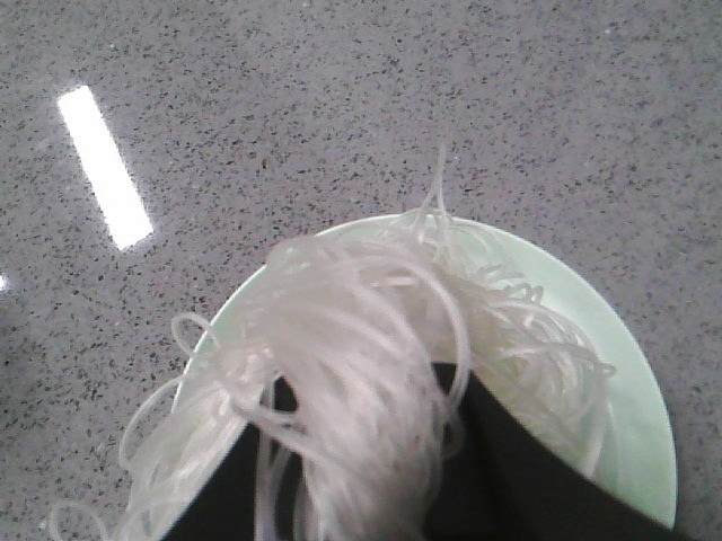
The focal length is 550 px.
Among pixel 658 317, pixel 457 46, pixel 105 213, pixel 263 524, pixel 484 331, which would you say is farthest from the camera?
pixel 457 46

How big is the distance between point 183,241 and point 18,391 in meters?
0.099

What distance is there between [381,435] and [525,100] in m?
0.246

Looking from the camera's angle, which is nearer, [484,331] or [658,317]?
[484,331]

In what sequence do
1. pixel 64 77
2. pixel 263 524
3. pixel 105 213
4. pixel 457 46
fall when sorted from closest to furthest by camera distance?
pixel 263 524, pixel 105 213, pixel 457 46, pixel 64 77

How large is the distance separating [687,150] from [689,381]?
11.6 cm

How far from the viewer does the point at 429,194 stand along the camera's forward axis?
0.272 m

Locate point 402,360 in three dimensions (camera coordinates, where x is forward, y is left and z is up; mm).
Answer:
(106, -9, -20)

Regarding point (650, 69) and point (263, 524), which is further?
point (650, 69)

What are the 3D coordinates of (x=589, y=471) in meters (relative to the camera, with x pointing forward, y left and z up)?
(0.198, -0.082, -0.076)

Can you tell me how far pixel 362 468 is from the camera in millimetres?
90

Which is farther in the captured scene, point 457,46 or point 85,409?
point 457,46

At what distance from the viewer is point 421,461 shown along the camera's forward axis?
0.093 metres

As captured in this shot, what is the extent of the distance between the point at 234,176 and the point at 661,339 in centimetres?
21.5

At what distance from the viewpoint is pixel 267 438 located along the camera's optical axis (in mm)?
92

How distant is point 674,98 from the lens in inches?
11.22

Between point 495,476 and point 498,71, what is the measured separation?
10.58 inches

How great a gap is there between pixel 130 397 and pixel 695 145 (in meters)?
0.289

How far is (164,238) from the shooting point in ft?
0.928

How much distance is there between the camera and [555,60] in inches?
12.04

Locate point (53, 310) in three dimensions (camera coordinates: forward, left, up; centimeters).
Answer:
(27.2, 14.7, -2.6)

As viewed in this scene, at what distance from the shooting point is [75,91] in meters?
0.340

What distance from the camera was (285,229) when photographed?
276 mm
